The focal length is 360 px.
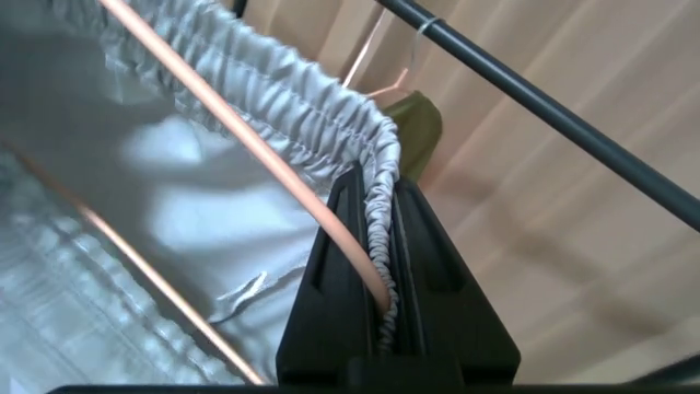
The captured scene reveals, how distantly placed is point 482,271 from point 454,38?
62.4 cm

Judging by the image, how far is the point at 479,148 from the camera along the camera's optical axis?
68.7 centimetres

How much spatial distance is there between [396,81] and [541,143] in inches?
11.51

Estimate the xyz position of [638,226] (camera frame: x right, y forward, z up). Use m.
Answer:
(0.522, 0.635, -0.052)

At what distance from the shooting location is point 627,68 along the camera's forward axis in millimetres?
526

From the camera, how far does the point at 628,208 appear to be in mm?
629

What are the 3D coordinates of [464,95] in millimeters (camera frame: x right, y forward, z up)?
(211, 648, 185)

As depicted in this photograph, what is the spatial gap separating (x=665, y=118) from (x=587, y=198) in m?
0.172

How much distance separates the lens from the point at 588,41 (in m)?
0.528

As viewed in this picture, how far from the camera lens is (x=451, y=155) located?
72.0 centimetres

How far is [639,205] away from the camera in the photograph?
61.8cm

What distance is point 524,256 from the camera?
0.767 metres

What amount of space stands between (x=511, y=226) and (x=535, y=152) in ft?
0.559

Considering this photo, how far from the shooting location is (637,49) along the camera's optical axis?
0.510 m

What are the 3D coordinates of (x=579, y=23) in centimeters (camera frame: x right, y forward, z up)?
(33.9, 51.9, 25.5)

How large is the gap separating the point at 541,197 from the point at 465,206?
0.148 m

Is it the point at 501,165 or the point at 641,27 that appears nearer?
the point at 641,27

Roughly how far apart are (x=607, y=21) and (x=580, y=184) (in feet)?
0.891

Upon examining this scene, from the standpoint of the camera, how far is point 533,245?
746 millimetres

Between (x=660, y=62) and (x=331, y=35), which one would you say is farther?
(x=331, y=35)
